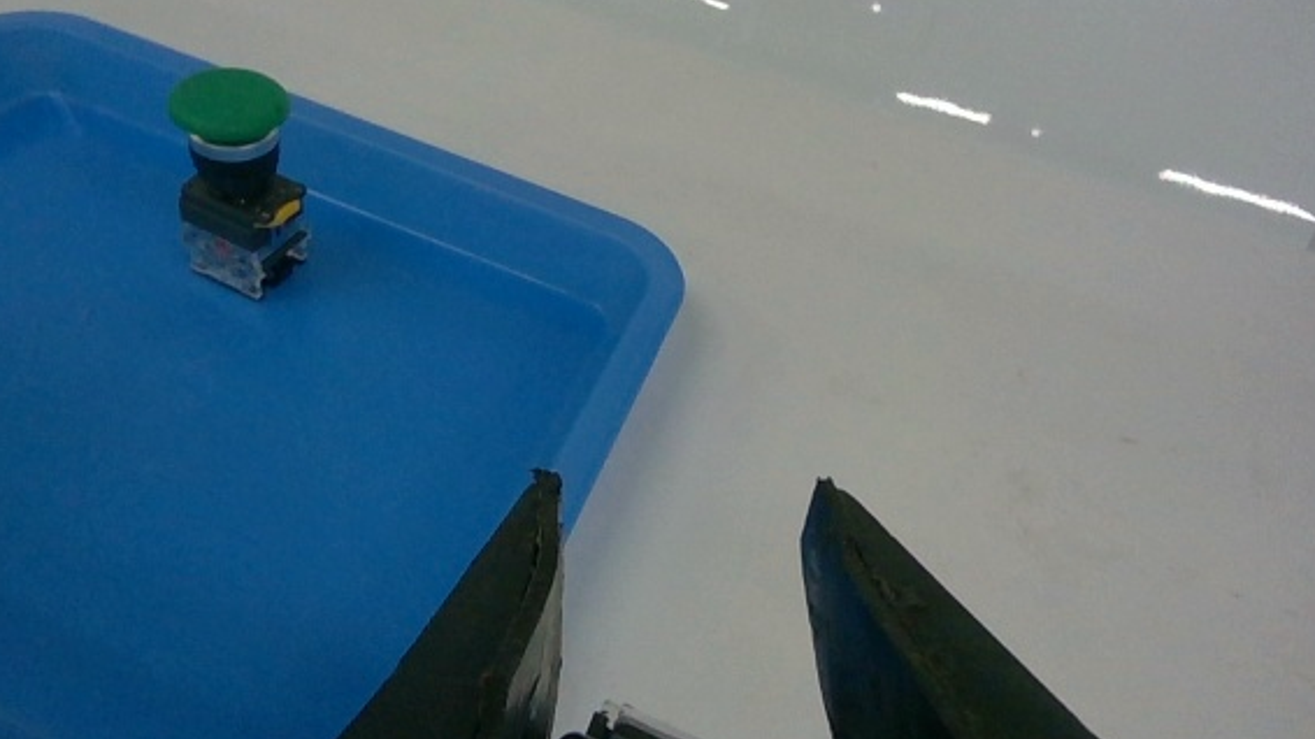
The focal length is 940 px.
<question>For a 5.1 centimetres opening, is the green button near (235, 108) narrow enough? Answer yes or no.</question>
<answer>Yes</answer>
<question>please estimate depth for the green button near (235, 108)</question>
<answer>Maybe 30.1 centimetres.</answer>
